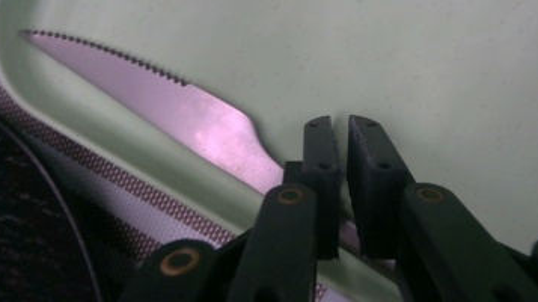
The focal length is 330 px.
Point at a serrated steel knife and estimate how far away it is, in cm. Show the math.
Pixel: (166, 100)
Opposite edges: (143, 118), (171, 75)
Size in pixels = sqrt((171 - 143)^2 + (118 - 75)^2) = 51 px
Actual size: about 1.9 cm
Distance = focal length * actual size / size in pixels = 330 * 1.9 / 51 = 12.3 cm
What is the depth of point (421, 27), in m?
0.11
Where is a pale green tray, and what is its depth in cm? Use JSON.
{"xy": [482, 53], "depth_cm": 10.3}
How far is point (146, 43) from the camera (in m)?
0.12
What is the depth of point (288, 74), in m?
0.11
